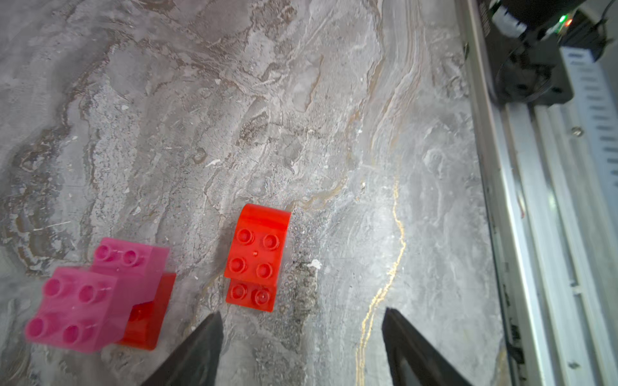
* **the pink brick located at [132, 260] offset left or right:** left: 101mm
